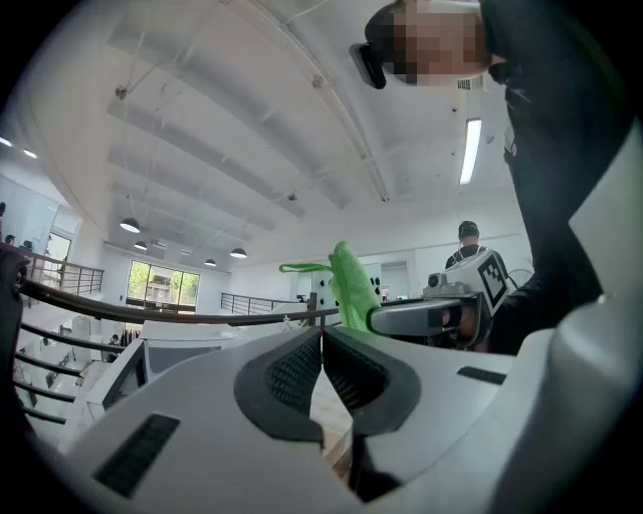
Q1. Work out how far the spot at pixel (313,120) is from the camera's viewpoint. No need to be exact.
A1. Around 1.9 metres.

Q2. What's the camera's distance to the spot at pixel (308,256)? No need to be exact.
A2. Around 4.3 metres.

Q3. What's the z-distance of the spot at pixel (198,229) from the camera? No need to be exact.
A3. Around 4.4 metres.

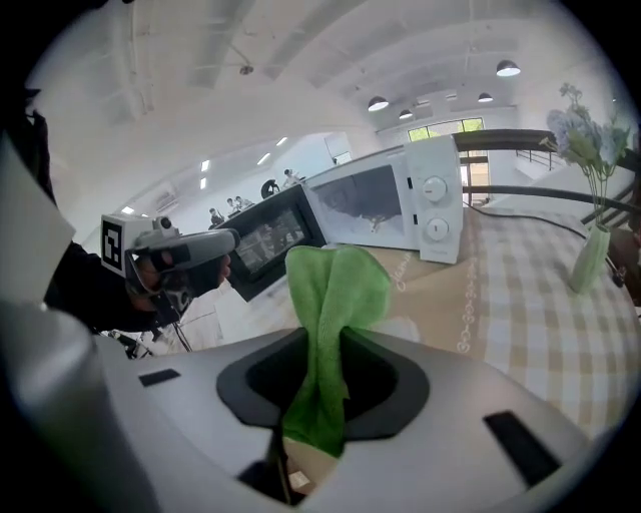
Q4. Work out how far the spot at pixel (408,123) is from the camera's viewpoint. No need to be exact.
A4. Around 4.2 metres.

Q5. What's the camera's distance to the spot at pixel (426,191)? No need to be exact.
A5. Around 0.2 metres.

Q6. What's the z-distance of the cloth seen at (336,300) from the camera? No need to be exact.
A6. Around 0.1 metres.

